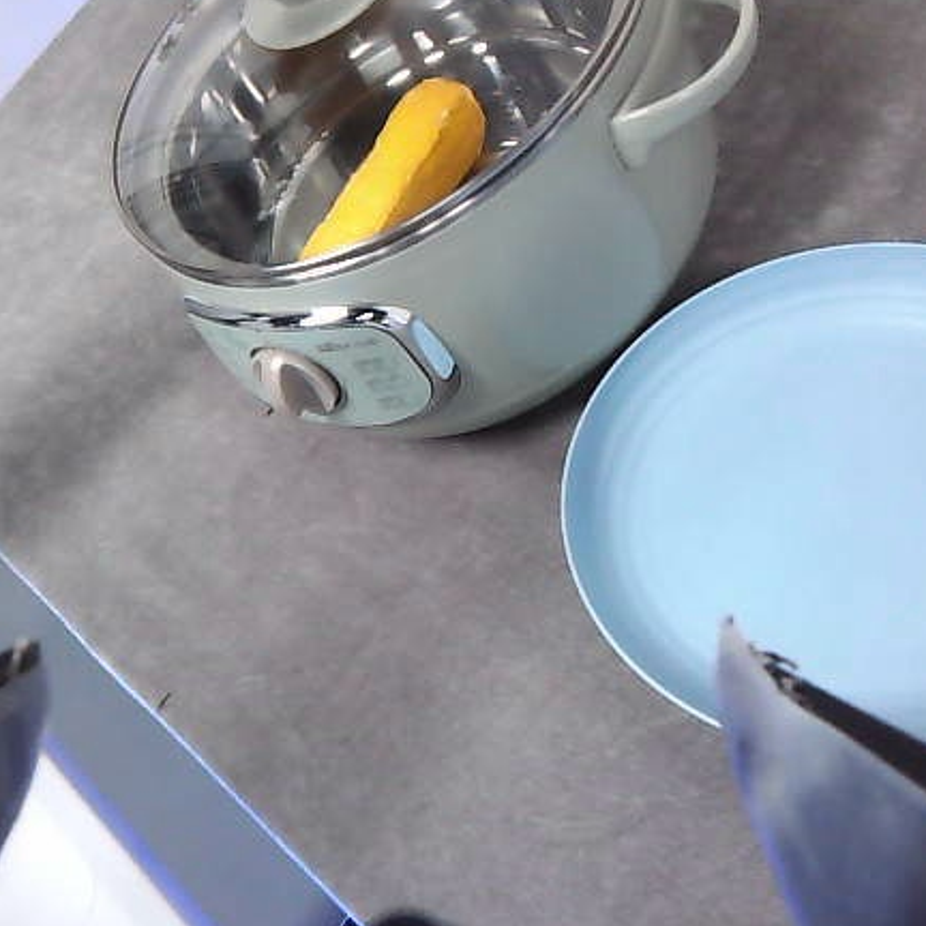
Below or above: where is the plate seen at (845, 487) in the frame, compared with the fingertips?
Above
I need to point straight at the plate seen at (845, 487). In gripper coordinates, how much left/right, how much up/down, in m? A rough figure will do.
Right by 0.17 m / down by 0.06 m
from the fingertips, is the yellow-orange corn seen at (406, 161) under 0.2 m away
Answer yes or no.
No
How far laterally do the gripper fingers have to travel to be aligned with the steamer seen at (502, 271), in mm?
Right by 41 mm
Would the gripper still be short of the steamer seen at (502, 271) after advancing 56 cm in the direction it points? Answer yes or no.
No
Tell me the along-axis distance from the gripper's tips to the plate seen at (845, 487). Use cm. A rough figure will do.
22 cm
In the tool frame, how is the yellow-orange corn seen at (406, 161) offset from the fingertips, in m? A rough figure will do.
Right by 0.01 m / up by 0.05 m / forward by 0.33 m
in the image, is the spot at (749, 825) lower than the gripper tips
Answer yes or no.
Yes
